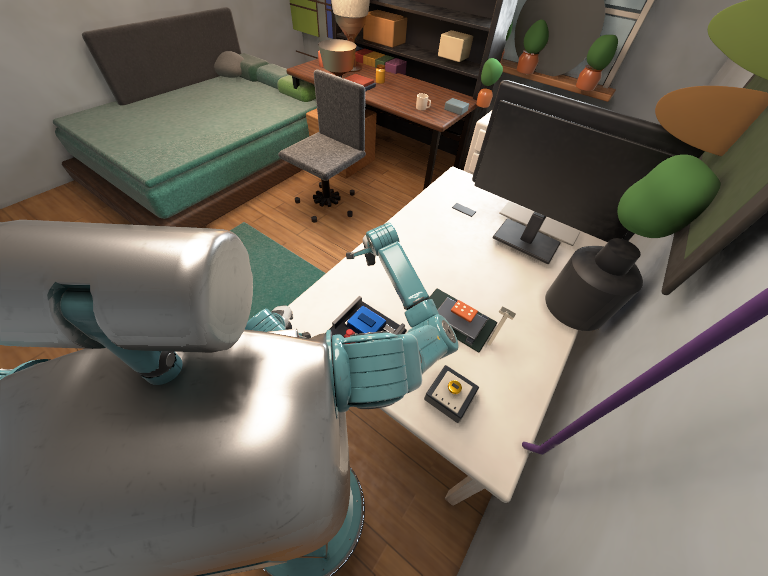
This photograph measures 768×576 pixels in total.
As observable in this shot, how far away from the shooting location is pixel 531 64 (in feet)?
8.795

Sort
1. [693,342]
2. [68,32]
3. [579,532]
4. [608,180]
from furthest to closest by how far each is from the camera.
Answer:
[68,32] > [608,180] > [579,532] > [693,342]

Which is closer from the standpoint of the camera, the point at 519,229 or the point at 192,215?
the point at 519,229

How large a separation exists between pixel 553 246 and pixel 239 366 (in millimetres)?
1663

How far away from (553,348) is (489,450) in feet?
1.682

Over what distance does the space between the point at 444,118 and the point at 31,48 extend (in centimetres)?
314.3

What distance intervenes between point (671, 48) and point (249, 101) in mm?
3472

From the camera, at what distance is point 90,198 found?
289.0 cm

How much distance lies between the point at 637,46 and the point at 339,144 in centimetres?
239.5

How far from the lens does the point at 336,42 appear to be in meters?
2.807

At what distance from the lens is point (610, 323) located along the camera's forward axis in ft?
4.621

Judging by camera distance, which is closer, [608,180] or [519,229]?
[608,180]

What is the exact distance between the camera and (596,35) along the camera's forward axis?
2.438 m

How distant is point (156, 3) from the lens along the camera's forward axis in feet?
9.529

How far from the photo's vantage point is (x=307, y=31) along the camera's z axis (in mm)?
3954

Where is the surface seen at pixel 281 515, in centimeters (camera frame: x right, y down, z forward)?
(-10.1, 22.3, 32.3)

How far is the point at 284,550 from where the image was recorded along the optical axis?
370mm

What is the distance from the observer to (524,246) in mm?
1645

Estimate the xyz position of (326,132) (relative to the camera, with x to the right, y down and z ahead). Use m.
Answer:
(-0.483, -1.306, 2.762)

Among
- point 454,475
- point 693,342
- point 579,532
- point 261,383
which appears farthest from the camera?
point 454,475

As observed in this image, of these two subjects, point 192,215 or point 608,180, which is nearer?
point 608,180

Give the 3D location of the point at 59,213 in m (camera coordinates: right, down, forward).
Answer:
(-2.709, -0.622, 2.746)

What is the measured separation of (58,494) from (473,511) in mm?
1727
